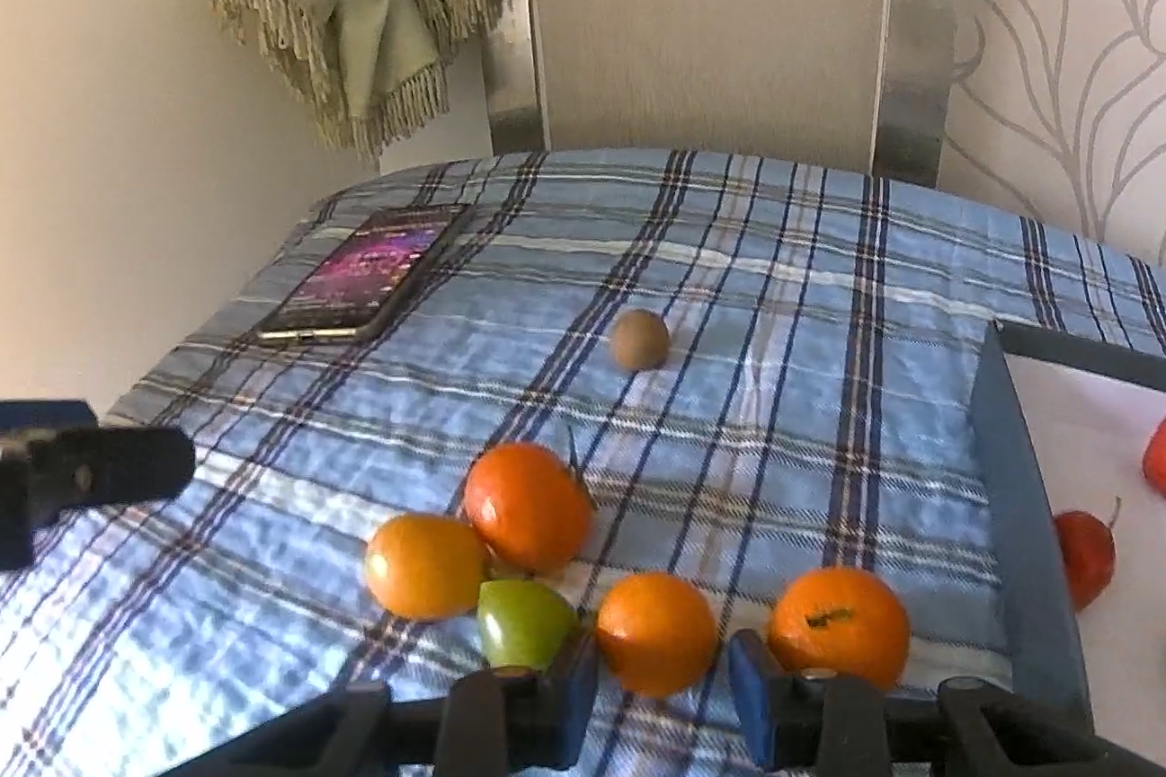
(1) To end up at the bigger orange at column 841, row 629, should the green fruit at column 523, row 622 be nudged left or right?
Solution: right
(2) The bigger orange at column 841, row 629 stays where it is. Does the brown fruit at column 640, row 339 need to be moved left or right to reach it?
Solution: right
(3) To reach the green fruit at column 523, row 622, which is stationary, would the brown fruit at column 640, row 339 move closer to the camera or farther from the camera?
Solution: closer
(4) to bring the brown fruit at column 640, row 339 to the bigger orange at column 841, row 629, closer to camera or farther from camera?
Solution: closer
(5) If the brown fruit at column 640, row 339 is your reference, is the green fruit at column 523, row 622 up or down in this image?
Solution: down
